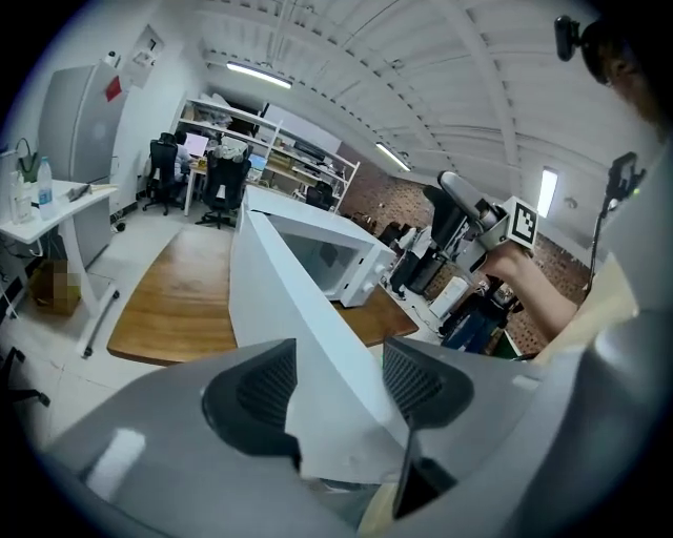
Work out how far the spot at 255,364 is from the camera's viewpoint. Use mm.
54 mm
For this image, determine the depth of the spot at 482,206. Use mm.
196 mm
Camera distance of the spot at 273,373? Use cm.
6.4 cm
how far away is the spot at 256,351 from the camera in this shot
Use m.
0.064 m
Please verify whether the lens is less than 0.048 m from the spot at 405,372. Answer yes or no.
No
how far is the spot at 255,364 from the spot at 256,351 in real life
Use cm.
1.1 cm
